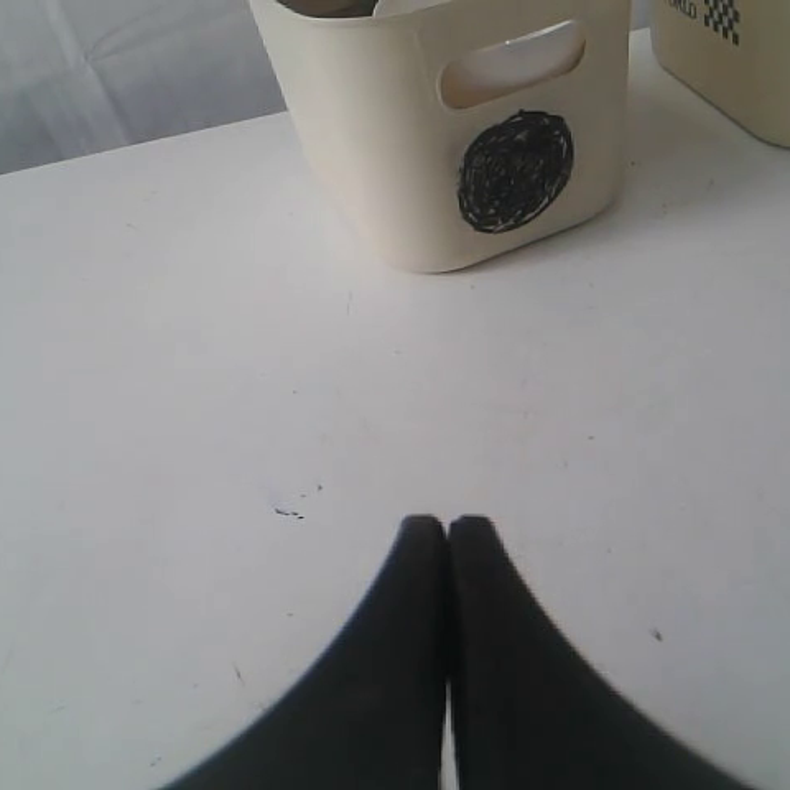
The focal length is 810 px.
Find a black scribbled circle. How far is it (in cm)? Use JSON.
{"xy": [515, 168], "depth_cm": 43.0}
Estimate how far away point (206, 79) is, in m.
0.733
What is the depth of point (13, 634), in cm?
31.6
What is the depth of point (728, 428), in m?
0.339
